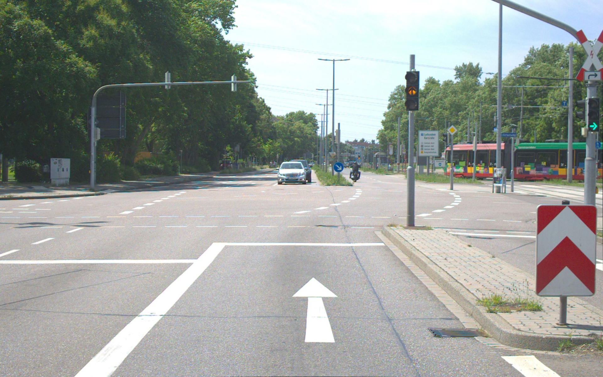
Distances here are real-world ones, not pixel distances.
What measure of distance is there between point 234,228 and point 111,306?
11909 mm

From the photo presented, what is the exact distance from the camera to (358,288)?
41.9 feet

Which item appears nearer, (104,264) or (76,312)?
(76,312)

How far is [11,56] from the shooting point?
2149 inches

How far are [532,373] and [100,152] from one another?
58841 millimetres

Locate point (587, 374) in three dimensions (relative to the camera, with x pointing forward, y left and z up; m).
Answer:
(8.02, -2.15, -1.40)

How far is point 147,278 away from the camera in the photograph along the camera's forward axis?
1374 centimetres

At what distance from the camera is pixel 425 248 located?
16.9 metres

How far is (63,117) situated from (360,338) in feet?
166

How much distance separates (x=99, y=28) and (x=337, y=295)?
46708mm

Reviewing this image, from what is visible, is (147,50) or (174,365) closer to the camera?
(174,365)

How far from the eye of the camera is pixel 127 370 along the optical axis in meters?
7.75

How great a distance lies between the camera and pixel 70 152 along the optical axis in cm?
5923

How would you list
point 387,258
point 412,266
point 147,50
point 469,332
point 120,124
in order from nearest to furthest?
point 469,332, point 412,266, point 387,258, point 147,50, point 120,124

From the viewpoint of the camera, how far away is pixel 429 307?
11093mm

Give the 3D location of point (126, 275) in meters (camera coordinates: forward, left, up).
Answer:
(14.21, 2.28, -1.18)

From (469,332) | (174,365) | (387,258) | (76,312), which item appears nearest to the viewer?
(174,365)

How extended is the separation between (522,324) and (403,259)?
7.03m

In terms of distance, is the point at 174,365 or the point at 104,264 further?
the point at 104,264

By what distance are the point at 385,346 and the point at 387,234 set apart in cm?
1279

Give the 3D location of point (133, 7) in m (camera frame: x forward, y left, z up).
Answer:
(59.45, 9.20, 9.72)

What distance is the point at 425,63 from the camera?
22.1 metres

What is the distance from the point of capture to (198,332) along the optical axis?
9.43 m
